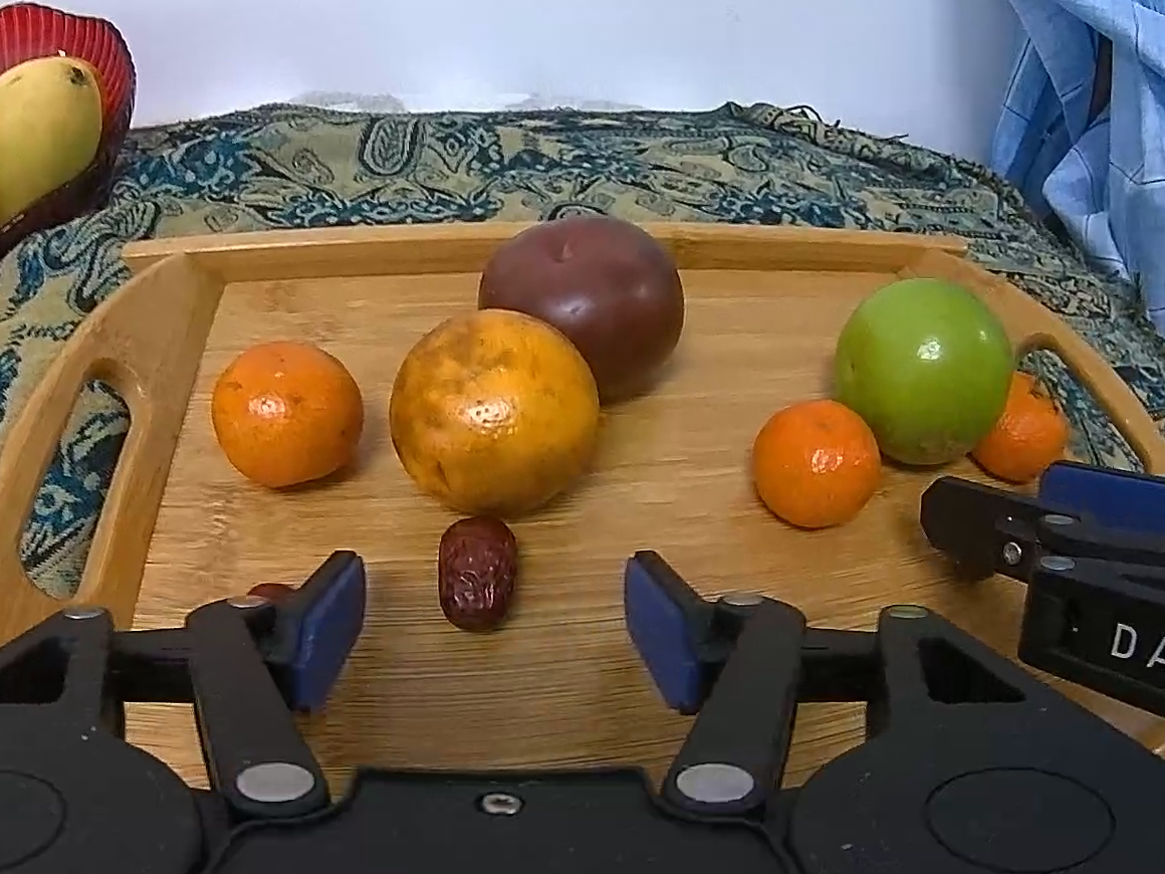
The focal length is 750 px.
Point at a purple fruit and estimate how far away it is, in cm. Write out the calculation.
Location: (585, 304)
Edge pixels: (516, 235), (672, 351)
Span in the image = √((672 − 516)² + (351 − 235)²) = 194 px
Real span ≈ 6.1 cm
Depth = focal length × real span ÷ span in the image = 750 × 6.1 ÷ 194 = 23.6 cm
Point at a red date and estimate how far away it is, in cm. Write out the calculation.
Location: (475, 574)
Edge pixels: (478, 516), (478, 631)
Span in the image = 631 − 516 = 115 px
Real span ≈ 2.8 cm
Depth = focal length × real span ÷ span in the image = 750 × 2.8 ÷ 115 = 18.3 cm
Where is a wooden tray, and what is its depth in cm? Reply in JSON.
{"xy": [171, 323], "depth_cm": 24.6}
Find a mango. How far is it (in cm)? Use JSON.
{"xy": [35, 138], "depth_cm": 31.2}
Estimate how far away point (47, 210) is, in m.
0.330
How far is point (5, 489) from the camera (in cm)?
15.7
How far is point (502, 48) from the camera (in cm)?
56.1
